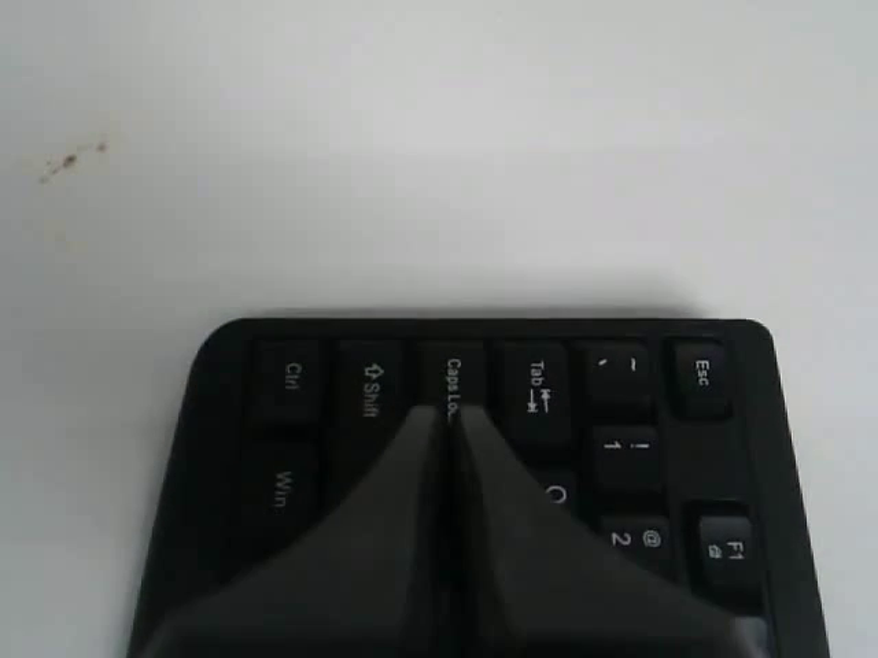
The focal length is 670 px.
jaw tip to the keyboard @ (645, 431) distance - 5.4 centimeters
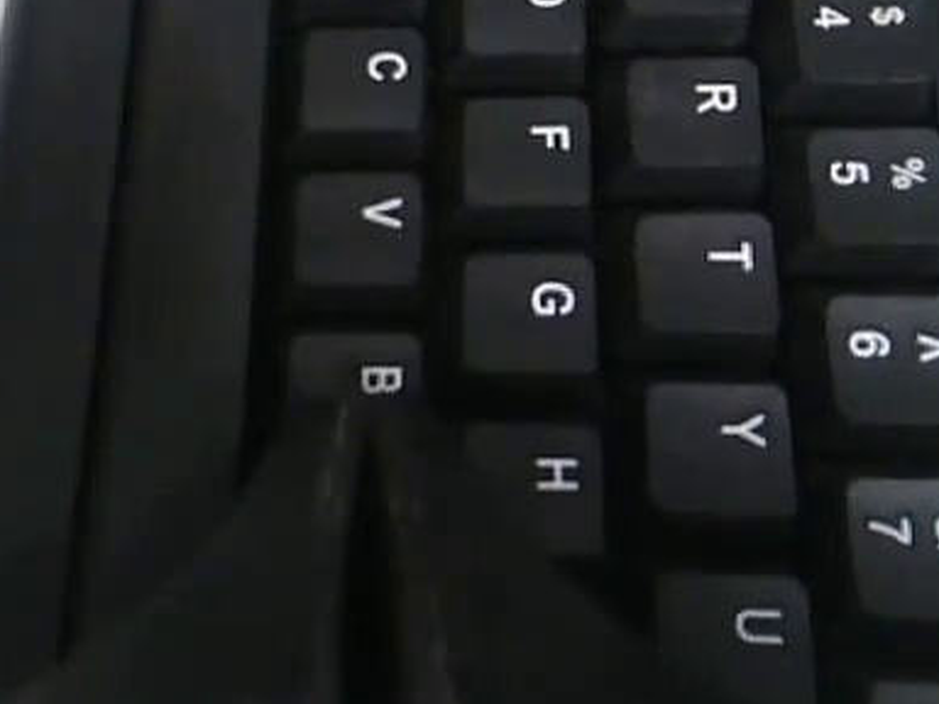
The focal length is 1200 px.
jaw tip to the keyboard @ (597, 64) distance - 6.2 centimeters
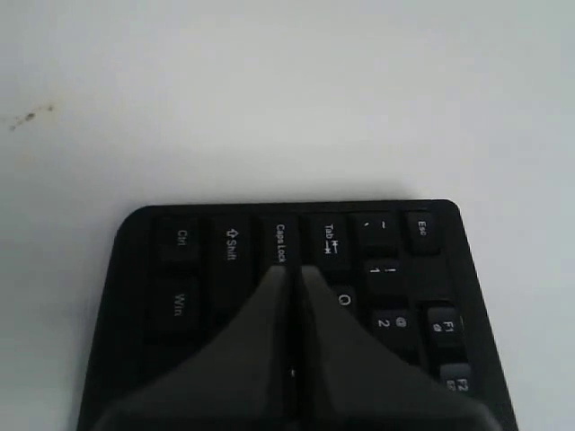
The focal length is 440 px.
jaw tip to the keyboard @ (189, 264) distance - 5.8 centimeters
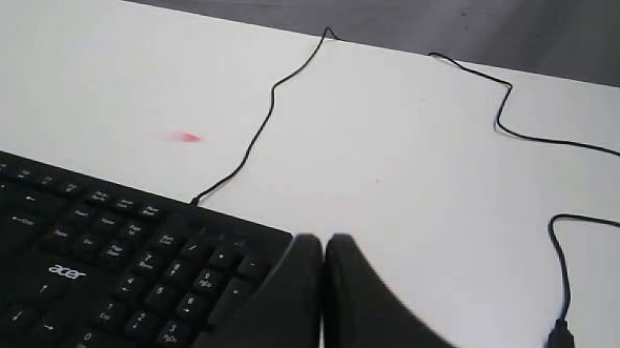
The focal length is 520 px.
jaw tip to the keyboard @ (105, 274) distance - 22.1 centimeters
